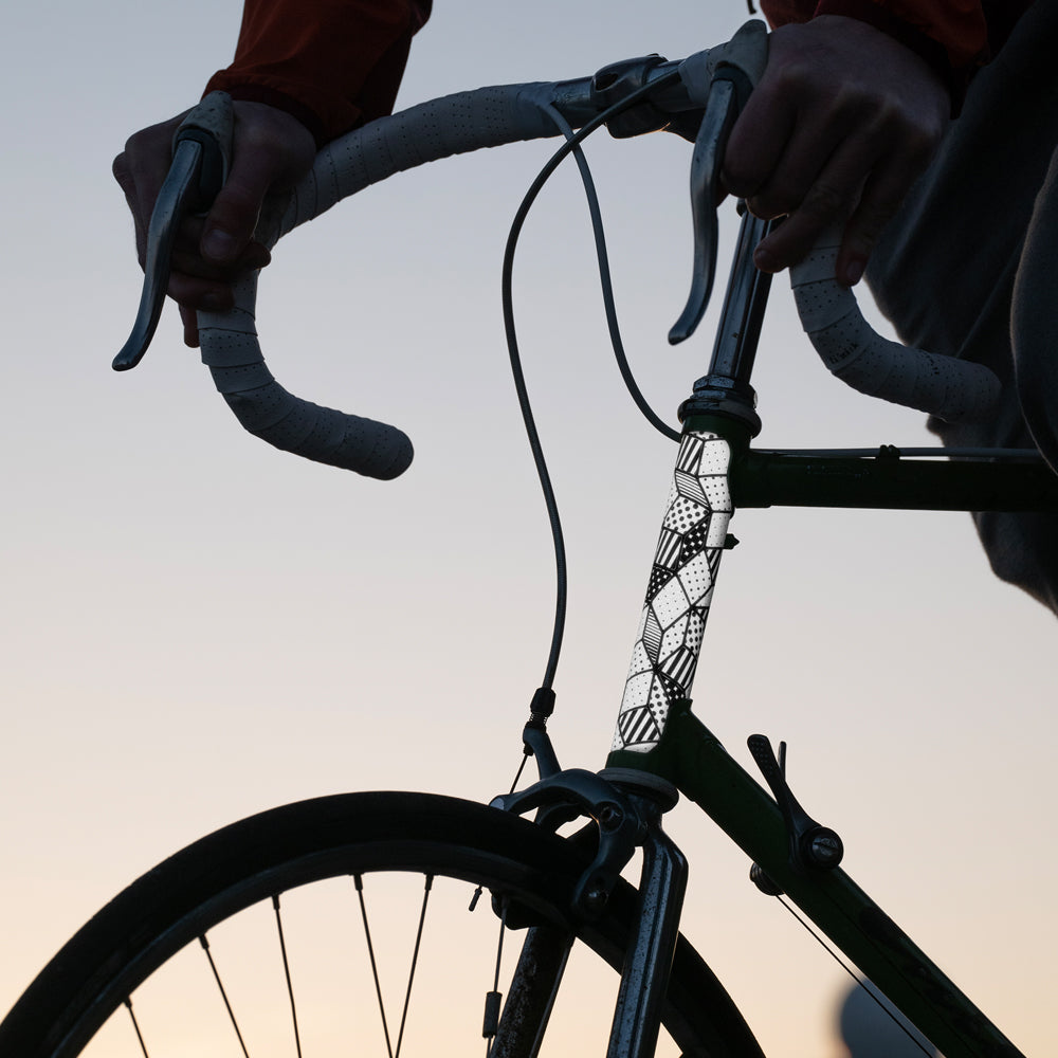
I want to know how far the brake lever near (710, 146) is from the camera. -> Around 65.3 centimeters.
